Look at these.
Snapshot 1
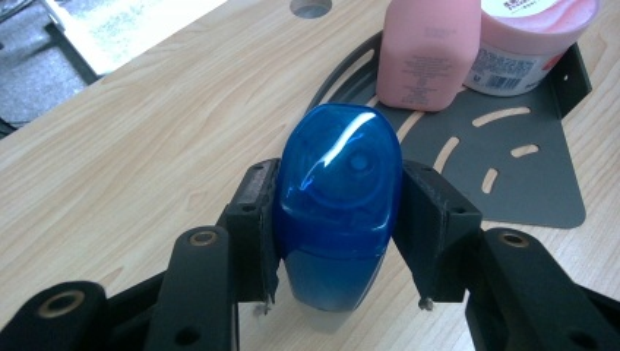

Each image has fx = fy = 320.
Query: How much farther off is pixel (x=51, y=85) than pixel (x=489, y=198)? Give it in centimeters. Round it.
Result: 92
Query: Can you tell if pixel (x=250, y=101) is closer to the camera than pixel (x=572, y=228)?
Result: no
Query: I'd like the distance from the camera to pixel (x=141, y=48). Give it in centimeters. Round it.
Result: 123
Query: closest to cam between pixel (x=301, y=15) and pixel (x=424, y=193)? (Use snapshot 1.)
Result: pixel (x=424, y=193)
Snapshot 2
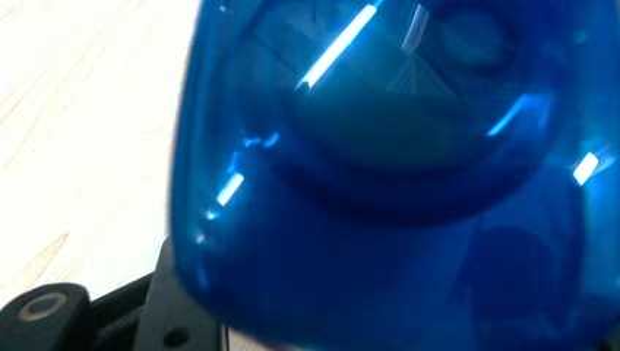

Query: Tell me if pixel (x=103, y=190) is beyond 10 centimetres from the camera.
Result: yes
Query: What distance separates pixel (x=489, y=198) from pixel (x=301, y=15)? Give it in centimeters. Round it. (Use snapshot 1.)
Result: 28
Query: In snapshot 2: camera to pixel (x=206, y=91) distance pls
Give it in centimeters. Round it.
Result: 21
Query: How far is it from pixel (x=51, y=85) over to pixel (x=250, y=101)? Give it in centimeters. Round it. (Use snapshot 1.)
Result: 127
